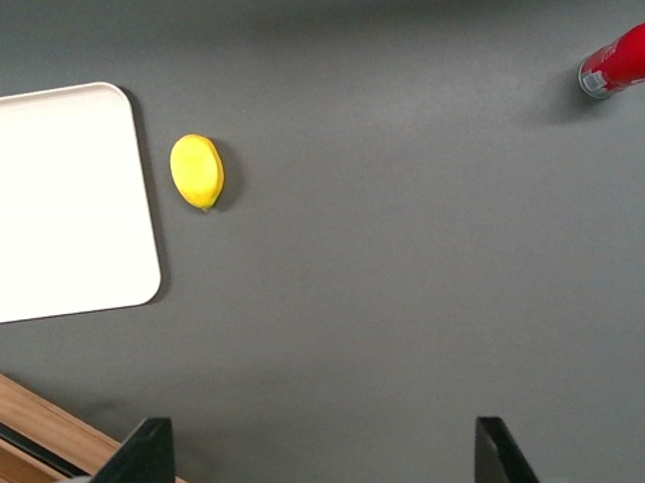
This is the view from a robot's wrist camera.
**Question:** Let me know the depth of the black handle located at (29, 447). Measure in cm. Roughly is fine.
**Answer:** about 54 cm

**Question:** Is pixel (479, 16) at less than 100 cm from the camera? (yes/no)
**Answer:** yes

**Question:** What's the depth to pixel (147, 139) in cm? Roughly is fine.
**Answer:** about 63 cm

**Question:** How far back from the lens is pixel (272, 200) in cm? Roughly is fine.
**Answer:** about 63 cm

**Question:** How far is pixel (147, 139) from the black handle located at (29, 447) in cm? Roughly is fine.
**Answer:** about 36 cm

